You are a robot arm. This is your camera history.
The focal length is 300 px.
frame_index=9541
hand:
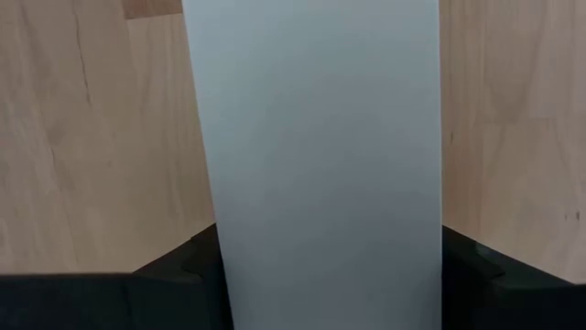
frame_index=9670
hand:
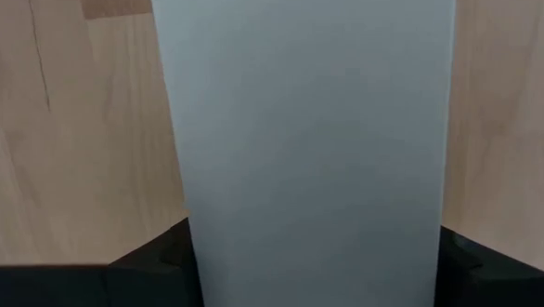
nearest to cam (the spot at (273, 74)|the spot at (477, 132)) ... spot at (273, 74)
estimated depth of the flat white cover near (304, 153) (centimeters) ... 6.1
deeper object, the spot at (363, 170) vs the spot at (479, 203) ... spot at (479, 203)
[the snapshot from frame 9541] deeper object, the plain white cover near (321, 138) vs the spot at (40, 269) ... spot at (40, 269)
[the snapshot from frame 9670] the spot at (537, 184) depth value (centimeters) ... 9.9
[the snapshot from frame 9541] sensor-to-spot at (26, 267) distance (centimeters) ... 13.0
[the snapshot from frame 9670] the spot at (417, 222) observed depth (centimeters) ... 6.3
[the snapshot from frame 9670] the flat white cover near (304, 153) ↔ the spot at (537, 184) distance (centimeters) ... 9.1
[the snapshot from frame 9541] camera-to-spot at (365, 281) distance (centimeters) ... 6.7
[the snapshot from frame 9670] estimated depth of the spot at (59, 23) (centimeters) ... 10.3
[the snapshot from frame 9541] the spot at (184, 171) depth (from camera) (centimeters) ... 11.6
